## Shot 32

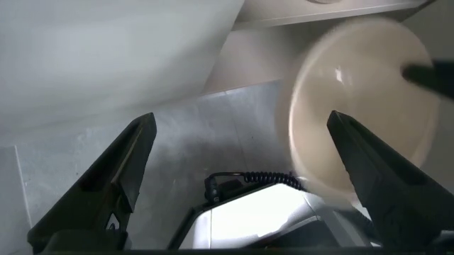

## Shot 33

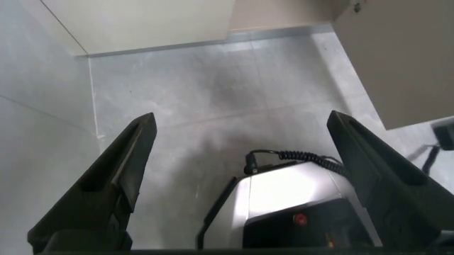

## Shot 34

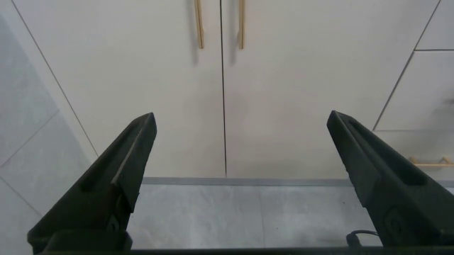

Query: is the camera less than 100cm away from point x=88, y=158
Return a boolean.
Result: true
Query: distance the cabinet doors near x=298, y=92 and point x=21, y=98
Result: 61.7cm
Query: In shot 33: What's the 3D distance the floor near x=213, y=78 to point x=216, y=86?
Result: 3.1cm
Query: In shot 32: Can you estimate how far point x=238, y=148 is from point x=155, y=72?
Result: 42.6cm
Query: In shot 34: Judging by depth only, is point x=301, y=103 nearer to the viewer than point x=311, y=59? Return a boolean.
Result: false
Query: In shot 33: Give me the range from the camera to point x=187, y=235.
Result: 69.8cm
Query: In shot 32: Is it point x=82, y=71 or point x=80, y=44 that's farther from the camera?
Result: point x=82, y=71
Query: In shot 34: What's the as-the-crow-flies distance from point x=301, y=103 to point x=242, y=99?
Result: 15.0cm
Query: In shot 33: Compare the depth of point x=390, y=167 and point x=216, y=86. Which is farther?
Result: point x=216, y=86
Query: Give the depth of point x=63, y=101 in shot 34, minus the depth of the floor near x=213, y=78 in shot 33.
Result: -21.1cm
